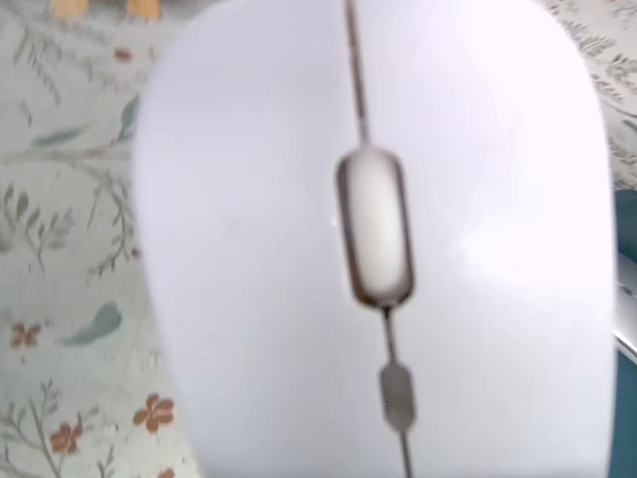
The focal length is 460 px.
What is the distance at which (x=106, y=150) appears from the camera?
0.283 metres

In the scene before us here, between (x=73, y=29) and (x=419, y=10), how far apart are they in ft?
1.000

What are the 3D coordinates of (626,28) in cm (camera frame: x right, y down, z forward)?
(28.6, -18.5, 38.1)

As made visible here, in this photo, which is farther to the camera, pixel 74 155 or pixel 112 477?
pixel 74 155

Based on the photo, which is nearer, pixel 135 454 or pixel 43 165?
pixel 135 454

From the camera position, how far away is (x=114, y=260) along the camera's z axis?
10.52 inches

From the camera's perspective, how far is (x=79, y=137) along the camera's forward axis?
284 millimetres

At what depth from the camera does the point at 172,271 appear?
5.6cm

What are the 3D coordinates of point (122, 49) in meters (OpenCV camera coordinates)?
(-0.110, -0.105, 0.304)

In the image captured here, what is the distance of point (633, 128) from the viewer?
348mm

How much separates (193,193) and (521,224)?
3.7cm

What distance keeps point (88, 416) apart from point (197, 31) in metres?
0.228

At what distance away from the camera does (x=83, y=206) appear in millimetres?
273

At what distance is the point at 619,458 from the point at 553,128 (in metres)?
0.304

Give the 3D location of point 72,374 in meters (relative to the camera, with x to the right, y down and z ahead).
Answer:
(-0.111, 0.059, 0.250)

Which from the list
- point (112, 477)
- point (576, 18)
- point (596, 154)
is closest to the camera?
point (596, 154)

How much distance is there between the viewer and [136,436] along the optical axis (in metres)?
0.244

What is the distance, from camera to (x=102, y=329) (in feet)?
0.842

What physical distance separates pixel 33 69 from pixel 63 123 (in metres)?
0.034

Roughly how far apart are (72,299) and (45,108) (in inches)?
3.98

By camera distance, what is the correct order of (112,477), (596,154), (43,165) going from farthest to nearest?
1. (43,165)
2. (112,477)
3. (596,154)

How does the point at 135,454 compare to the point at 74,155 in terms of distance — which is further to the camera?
the point at 74,155

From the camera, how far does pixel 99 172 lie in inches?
11.02
